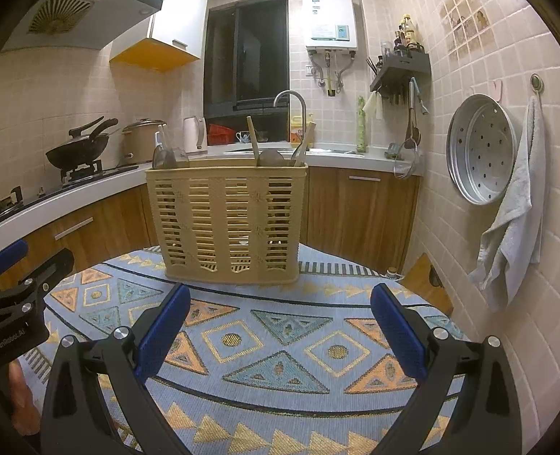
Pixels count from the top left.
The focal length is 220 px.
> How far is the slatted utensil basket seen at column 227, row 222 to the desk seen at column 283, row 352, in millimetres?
Approx. 149 millimetres.
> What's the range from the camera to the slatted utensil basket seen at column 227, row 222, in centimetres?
Approx. 24.4 centimetres.
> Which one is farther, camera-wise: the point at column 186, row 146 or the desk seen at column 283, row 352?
The point at column 186, row 146.
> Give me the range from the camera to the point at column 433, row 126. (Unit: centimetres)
Approx. 66.9 centimetres.
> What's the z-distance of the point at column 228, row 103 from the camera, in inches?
Approx. 59.9 inches.
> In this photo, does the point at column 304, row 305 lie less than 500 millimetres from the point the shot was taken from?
Yes.
